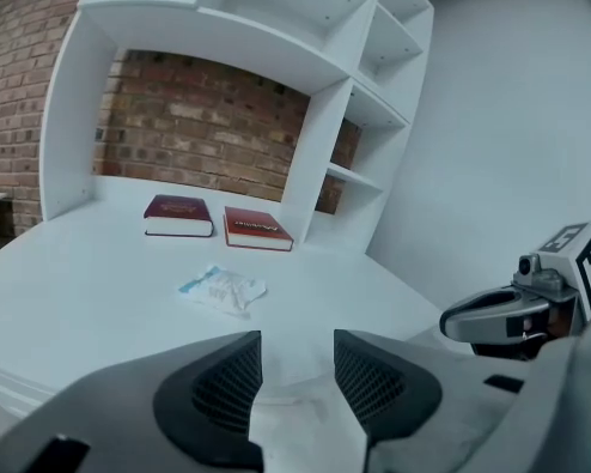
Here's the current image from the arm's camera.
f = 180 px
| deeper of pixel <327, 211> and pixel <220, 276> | pixel <327, 211> |
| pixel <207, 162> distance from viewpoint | 60.9 cm |
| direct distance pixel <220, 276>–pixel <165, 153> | 57.1 cm |
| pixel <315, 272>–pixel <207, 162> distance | 55.0 cm |
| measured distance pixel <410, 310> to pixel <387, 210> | 71.0 cm |
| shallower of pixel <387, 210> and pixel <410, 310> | pixel <410, 310> |
